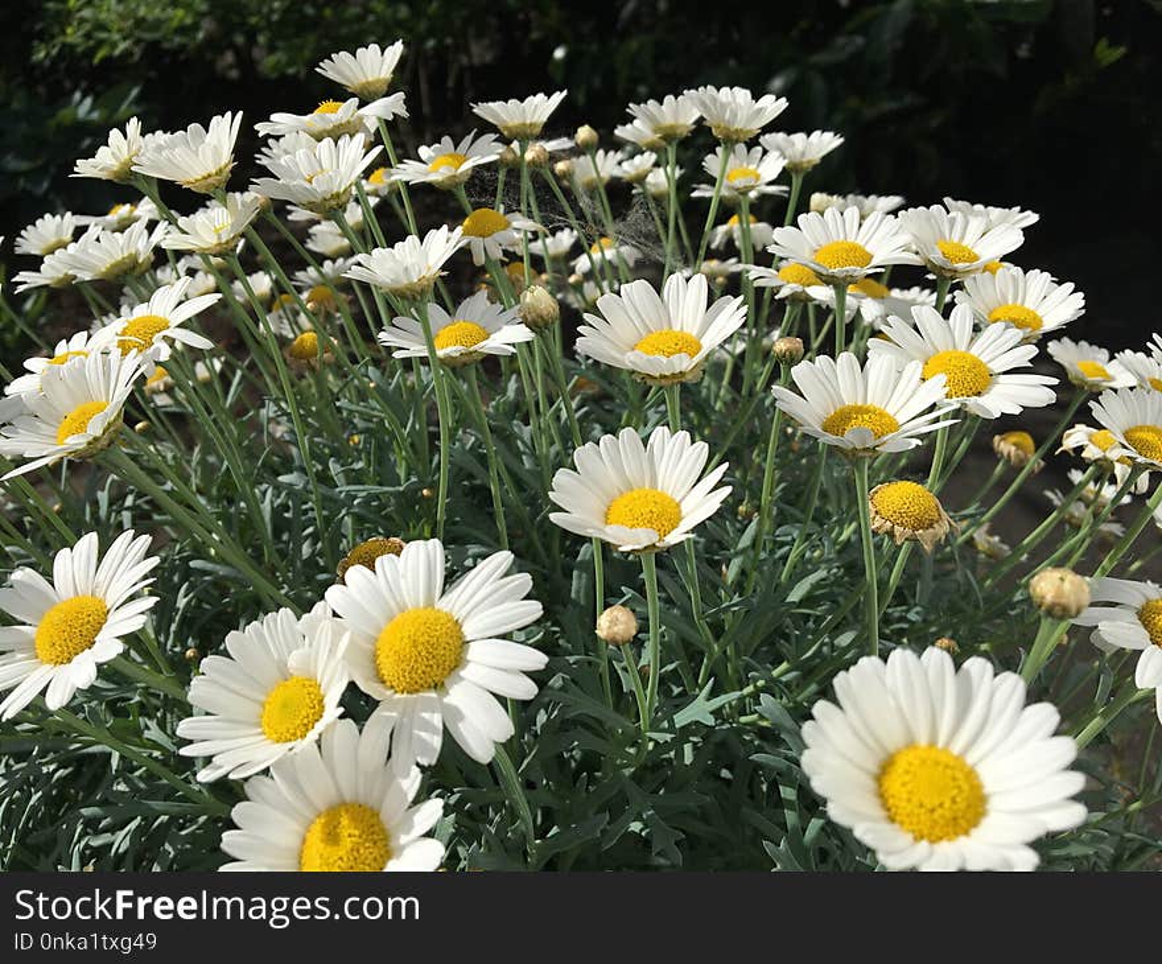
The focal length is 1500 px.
depth reading for the yellow pollen disc at pixel <931, 792> ... 21.6 centimetres
the oxeye daisy at pixel <940, 762> distance from the spot at pixel <841, 412> ... 7.3 centimetres
which farther the spot at pixel <841, 412> or the spot at pixel <975, 759> ... the spot at pixel <841, 412>
farther from camera (the spot at pixel <956, 701> vs the spot at pixel <619, 452>) ... the spot at pixel <619, 452>
true distance the spot at pixel <619, 452> to the yellow pollen disc at pixel <931, 792> ... 8.4 centimetres
the oxeye daisy at pixel <940, 762> observed depth ... 21.9 centimetres
